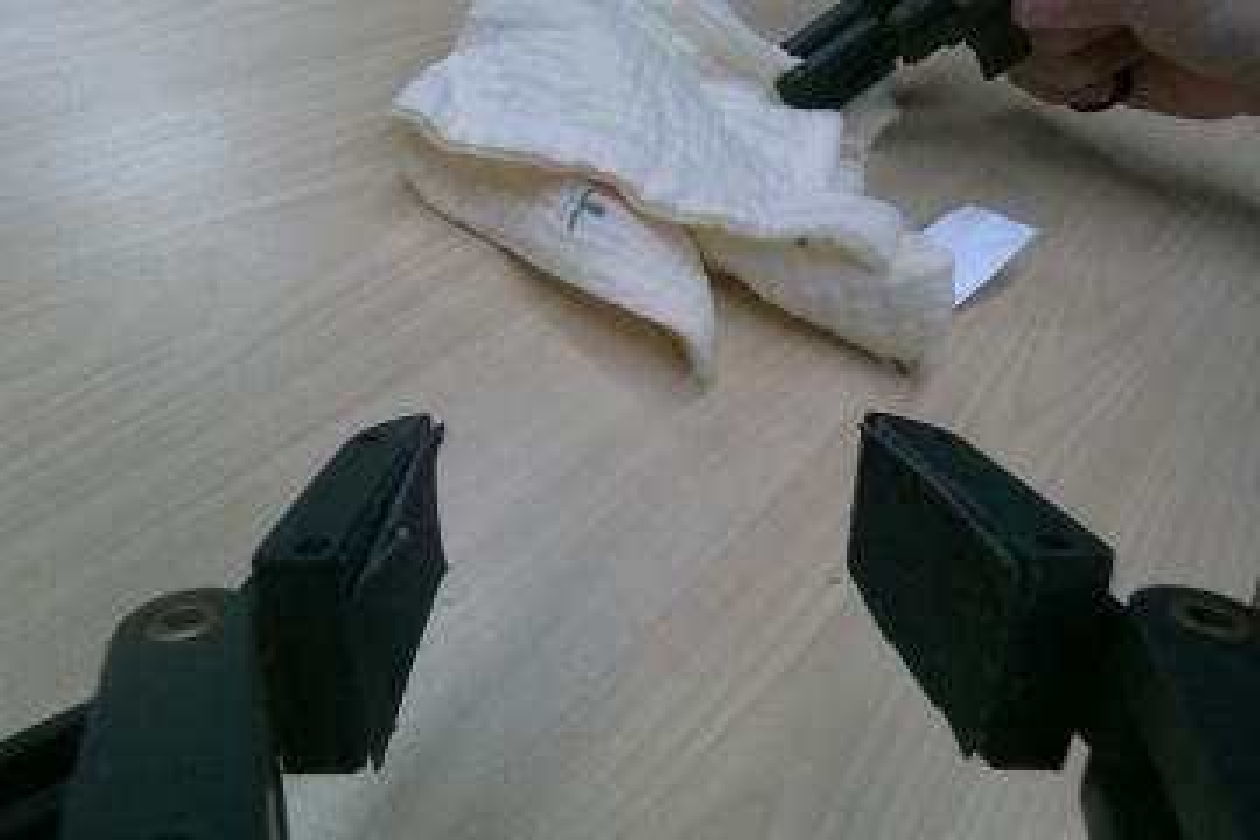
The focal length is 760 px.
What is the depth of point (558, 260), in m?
0.209
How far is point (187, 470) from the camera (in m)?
0.159
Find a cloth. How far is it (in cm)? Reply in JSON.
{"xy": [603, 138], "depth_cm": 20.6}
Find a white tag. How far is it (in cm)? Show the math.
Position in the image: (978, 236)
Edge pixels: (948, 213), (999, 271)
Size in the image = √((999 − 948)² + (271 − 213)²) = 77 px
Real size ≈ 2.8 cm
Distance from the camera = focal length × real size ÷ size in the image = 760 × 2.8 ÷ 77 = 27.6 cm
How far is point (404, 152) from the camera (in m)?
0.223
